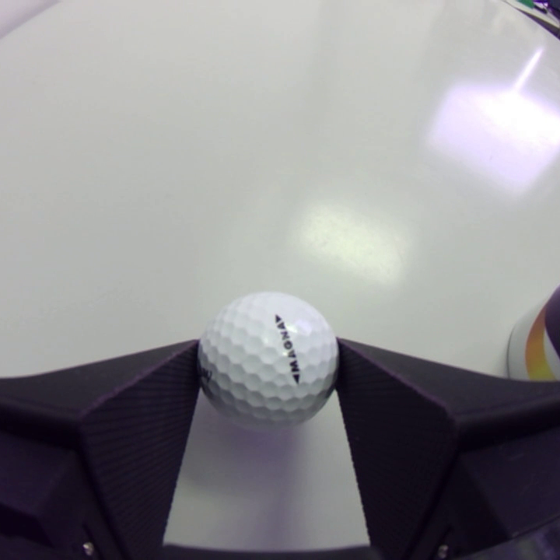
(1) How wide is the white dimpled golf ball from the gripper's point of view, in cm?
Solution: 4.9 centimeters
